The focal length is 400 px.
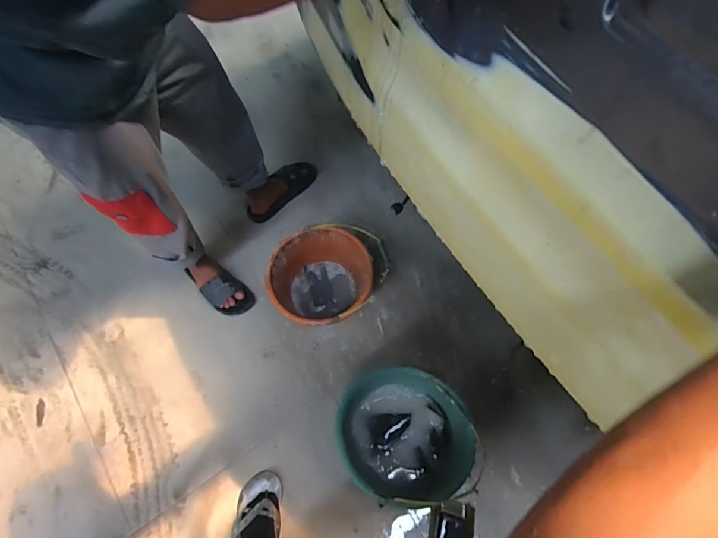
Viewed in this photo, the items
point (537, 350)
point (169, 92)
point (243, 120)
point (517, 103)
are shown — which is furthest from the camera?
point (243, 120)

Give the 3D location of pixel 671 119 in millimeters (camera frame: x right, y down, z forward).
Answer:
(225, -109, 305)

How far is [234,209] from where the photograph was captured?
132.0cm

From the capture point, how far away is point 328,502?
1049 millimetres

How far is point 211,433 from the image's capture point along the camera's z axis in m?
1.088

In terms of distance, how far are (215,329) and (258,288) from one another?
172mm

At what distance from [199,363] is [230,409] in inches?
6.30

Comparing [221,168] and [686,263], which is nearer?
[686,263]

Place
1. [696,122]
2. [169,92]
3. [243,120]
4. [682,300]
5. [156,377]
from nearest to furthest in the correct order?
[696,122], [682,300], [169,92], [243,120], [156,377]

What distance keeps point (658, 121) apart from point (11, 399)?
150.2cm

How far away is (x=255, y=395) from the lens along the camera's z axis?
3.682ft

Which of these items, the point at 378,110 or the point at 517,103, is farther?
the point at 378,110

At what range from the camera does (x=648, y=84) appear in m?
0.308

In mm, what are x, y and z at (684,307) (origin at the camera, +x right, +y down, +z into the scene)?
(251, 30, 328)

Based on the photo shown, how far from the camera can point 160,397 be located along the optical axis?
43.57 inches

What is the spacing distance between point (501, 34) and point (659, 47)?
5.05 inches

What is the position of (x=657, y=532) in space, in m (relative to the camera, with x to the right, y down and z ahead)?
(0.121, 0.108, 0.172)

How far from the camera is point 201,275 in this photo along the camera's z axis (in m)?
1.175

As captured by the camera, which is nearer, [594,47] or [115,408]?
[594,47]

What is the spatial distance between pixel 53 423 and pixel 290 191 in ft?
3.152

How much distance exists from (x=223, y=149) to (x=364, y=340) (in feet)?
2.139

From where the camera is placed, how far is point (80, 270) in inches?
48.65

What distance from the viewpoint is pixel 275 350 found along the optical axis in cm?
115.7
